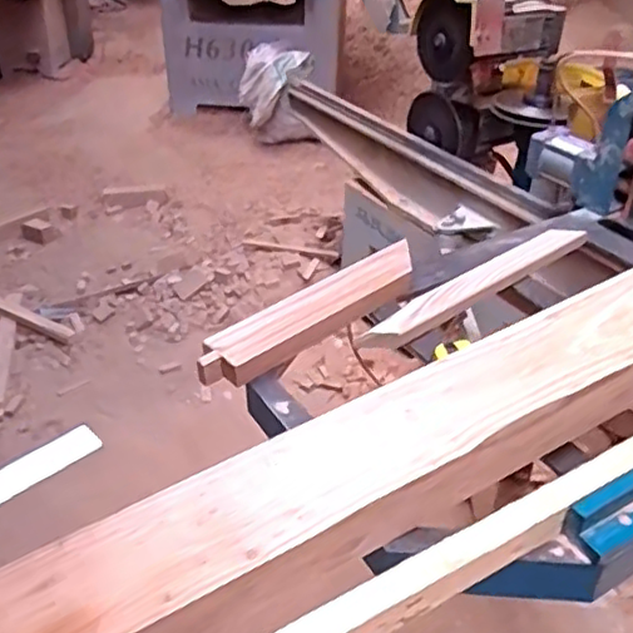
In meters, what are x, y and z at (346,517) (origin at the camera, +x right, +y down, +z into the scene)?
(0.030, 0.201, 0.712)

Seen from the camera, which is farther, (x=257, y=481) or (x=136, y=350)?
(x=136, y=350)

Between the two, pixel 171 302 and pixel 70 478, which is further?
pixel 171 302

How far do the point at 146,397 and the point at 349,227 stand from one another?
2.909 ft

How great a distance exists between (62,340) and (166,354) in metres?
0.369

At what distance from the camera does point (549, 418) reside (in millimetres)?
808

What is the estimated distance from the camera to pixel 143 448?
6.876ft

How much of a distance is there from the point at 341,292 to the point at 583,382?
1.338 ft

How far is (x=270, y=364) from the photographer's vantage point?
39.79 inches

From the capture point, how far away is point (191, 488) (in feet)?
2.481

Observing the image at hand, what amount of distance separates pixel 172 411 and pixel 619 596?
1.333 meters

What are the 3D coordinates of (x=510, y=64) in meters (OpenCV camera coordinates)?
(0.547, -0.710, 2.010)

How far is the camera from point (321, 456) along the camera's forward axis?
0.776 m

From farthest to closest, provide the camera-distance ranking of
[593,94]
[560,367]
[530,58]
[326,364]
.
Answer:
[326,364], [530,58], [593,94], [560,367]

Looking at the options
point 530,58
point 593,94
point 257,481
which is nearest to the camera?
point 257,481

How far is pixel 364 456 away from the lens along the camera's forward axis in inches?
30.19

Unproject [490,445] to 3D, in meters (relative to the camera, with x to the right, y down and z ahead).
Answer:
(0.191, 0.142, 0.781)

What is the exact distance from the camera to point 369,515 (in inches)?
28.44

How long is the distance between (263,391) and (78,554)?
0.368 meters

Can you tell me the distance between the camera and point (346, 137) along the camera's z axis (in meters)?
2.406

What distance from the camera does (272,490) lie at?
2.445ft

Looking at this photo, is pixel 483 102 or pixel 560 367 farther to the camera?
pixel 483 102

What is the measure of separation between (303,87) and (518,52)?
81.7 cm
